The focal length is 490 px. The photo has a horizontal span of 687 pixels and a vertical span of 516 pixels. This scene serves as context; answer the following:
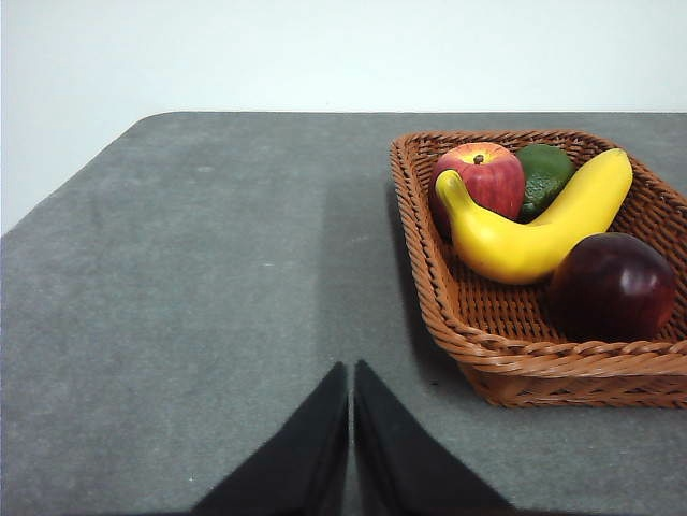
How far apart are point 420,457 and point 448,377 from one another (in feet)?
0.67

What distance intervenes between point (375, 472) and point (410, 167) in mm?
325

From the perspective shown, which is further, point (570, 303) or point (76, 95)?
point (76, 95)

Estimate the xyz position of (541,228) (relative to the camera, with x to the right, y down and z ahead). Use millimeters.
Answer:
(122, -19, 314)

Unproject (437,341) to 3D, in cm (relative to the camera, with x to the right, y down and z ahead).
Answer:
(3.9, 3.8, 22.2)

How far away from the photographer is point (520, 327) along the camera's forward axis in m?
0.30

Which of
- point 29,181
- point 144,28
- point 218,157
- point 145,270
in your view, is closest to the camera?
point 145,270

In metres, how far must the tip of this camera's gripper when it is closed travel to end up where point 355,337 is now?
0.18

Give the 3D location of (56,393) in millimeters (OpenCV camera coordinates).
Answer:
(-158, 72, 262)

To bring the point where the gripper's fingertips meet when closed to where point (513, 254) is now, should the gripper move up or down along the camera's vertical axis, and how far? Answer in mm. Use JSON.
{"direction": "up", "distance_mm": 32}

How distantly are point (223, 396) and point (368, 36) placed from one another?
531mm

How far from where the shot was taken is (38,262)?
364 millimetres

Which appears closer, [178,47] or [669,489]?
[669,489]

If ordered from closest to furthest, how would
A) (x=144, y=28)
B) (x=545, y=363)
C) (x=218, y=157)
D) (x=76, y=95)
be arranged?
1. (x=545, y=363)
2. (x=218, y=157)
3. (x=144, y=28)
4. (x=76, y=95)

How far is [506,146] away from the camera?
1.414 feet

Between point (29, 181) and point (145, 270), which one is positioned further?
point (29, 181)

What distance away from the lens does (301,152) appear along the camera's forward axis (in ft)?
1.85

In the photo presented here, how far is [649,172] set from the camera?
0.37 meters

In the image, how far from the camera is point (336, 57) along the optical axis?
2.137 ft

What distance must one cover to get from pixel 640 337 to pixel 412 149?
0.775 ft

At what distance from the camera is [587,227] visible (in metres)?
0.32

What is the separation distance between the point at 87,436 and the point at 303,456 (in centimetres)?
20.8

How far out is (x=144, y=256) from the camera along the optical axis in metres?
0.37

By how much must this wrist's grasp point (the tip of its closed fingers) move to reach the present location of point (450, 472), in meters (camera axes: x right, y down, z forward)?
(0.014, 0.003, -0.048)

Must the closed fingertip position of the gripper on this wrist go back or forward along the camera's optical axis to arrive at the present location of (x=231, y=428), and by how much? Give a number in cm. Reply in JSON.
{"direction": "forward", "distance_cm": 12.2}

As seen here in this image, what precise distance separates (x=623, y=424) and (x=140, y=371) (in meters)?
0.26

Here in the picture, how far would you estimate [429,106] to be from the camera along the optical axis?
0.69 metres
